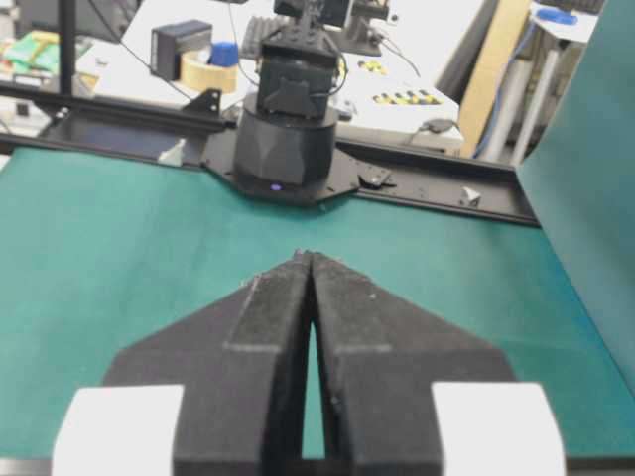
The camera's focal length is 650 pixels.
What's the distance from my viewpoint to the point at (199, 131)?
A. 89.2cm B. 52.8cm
A
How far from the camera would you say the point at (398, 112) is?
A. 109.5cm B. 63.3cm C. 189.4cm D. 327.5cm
A
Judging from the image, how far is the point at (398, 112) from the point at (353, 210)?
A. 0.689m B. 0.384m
B
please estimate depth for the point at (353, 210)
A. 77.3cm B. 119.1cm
A
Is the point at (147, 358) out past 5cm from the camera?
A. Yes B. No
A
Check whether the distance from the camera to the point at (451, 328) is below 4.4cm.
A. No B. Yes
A
